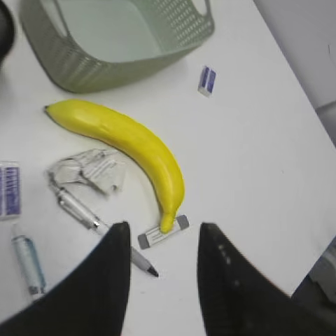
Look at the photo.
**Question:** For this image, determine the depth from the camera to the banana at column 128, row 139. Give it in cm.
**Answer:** 37.0 centimetres from the camera.

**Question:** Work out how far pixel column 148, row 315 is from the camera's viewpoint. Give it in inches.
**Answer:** Pixel column 148, row 315 sits about 13.8 inches away.

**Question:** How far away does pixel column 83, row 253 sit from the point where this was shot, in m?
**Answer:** 0.330 metres or so.

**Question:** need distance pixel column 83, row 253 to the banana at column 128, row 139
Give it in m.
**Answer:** Approximately 0.125 metres.

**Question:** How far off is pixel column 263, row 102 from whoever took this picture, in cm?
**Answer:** Somewhere near 58.3 centimetres.

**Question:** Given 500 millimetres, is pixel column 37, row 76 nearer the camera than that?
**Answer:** yes

